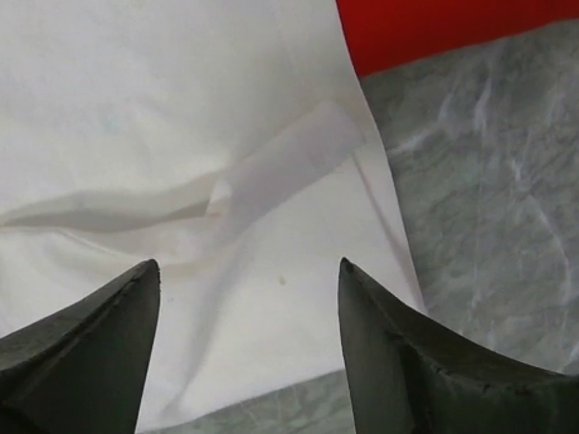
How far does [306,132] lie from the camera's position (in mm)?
204

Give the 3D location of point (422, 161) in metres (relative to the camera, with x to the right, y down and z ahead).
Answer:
(0.056, -0.024, 0.214)

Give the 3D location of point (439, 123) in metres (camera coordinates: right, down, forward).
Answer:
(0.062, -0.039, 0.208)

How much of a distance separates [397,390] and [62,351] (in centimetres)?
5.5

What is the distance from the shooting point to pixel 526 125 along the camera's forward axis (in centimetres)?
21.3

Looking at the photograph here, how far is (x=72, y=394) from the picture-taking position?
8.2cm

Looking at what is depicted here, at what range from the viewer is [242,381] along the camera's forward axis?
0.248m

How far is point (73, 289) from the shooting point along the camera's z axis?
21.8 cm

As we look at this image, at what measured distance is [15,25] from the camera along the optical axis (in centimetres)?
17.6

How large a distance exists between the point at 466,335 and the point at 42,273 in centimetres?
20.5

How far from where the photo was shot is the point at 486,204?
22.5 cm

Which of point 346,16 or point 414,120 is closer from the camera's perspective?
point 346,16

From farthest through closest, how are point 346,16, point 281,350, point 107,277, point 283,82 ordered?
point 281,350
point 107,277
point 283,82
point 346,16

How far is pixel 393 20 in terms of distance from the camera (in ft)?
0.551

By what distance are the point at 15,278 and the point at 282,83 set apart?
14.5 centimetres

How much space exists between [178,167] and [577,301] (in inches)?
8.03

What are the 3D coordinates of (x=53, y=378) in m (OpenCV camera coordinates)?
(-0.036, 0.025, 0.074)

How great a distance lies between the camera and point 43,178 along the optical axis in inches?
7.83

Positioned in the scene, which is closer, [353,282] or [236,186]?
[353,282]

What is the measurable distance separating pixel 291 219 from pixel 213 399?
105mm

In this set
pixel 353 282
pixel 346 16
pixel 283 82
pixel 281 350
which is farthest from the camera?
pixel 281 350

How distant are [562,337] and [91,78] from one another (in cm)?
25.5

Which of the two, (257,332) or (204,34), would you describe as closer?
(204,34)
